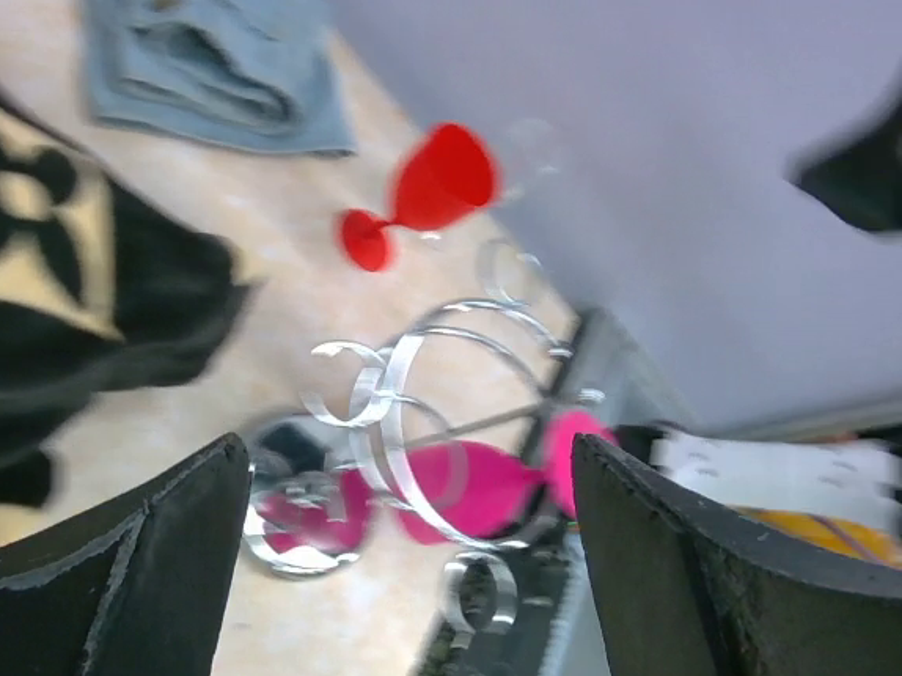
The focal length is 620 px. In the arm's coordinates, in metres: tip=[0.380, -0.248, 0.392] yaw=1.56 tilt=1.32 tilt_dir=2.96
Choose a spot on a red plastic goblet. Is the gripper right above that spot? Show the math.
Red plastic goblet: pixel (450, 175)
Going straight down, the gripper lands at: (135, 568)
Offset right in the picture ≈ 0.183 m
Offset up in the picture ≈ 0.335 m
Picture right, in the arm's axes = (cos(yaw), sin(yaw)) = (cos(1.56), sin(1.56)) = (0.011, 1.000)
Picture up, in the arm's axes = (-sin(yaw), cos(yaw)) = (-1.000, 0.011)
Move = offset right × picture right + offset up × picture up = 0.183 × (0.011, 1.000) + 0.335 × (-1.000, 0.011) = (-0.333, 0.187) m
Target = tip + move = (0.380, -0.248) + (-0.333, 0.187) = (0.047, -0.061) m
Length of the move = √((-0.333)² + 0.187²) = 0.382 m
Lined up (within 0.02 m)? 0.382 ≥ 0.02, so no
